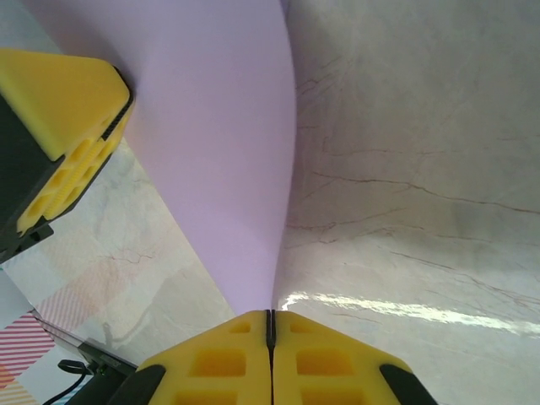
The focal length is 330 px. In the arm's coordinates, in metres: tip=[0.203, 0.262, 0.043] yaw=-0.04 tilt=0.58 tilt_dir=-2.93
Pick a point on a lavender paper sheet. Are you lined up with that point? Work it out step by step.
Lavender paper sheet: pixel (207, 65)
Spot straight below the gripper: (323, 256)
Gap right in the image ≈ -0.043 m
Gap up in the image ≈ 0.060 m
Image right, in the arm's axes = (cos(yaw), sin(yaw)) = (cos(-0.04), sin(-0.04)) = (0.999, -0.040)
Image up, in the arm's axes = (-sin(yaw), cos(yaw)) = (0.040, 0.999)
Move = gap right × image right + gap up × image up = -0.043 × (0.999, -0.040) + 0.060 × (0.040, 0.999) = (-0.041, 0.062) m
Goal = tip + move = (0.203, 0.262) + (-0.041, 0.062) = (0.162, 0.324) m
Distance to move = √((-0.041)² + 0.062²) = 0.074 m
Lined up (within 0.02 m)? 0.074 ≥ 0.02, so no
